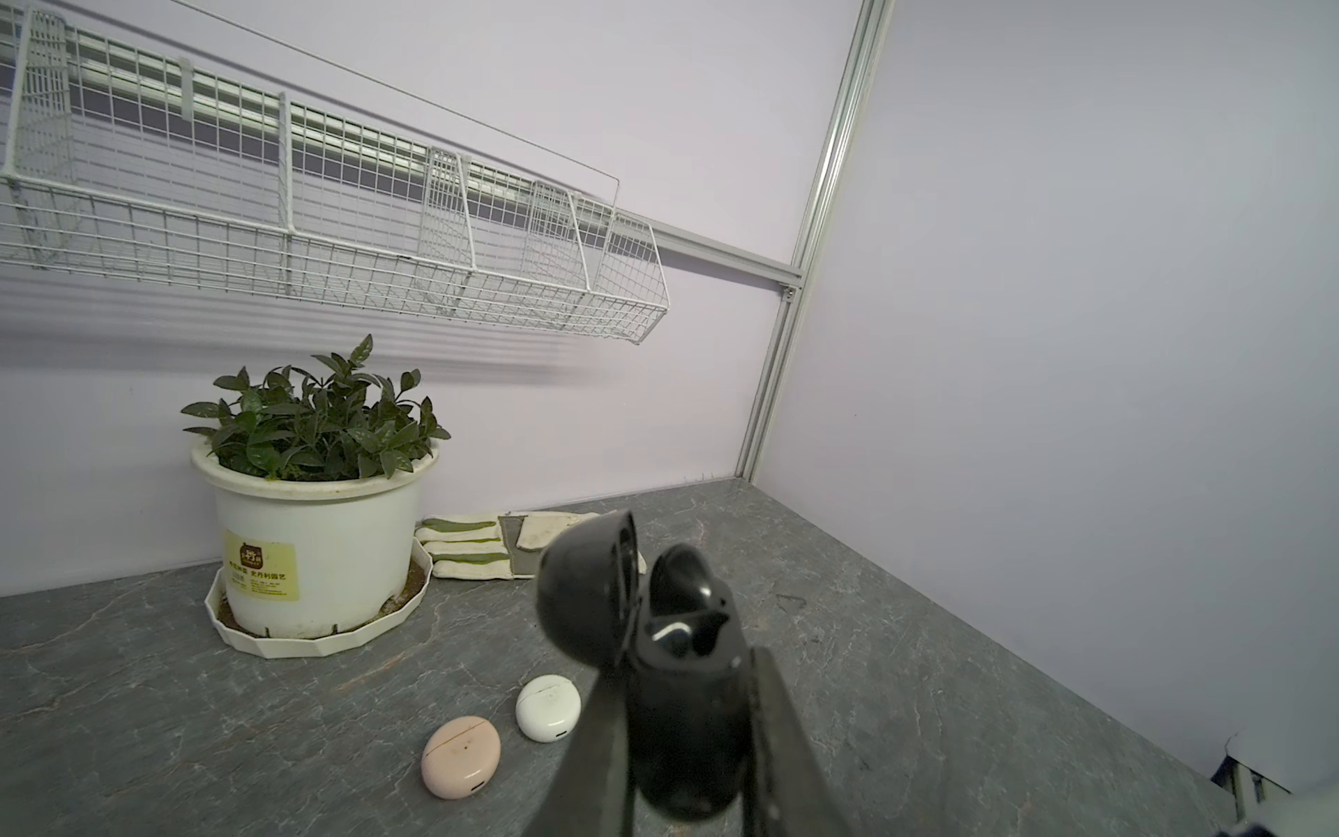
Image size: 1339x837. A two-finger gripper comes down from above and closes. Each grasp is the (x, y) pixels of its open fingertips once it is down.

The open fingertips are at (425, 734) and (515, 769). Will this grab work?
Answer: Yes

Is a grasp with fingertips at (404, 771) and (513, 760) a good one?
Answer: Yes

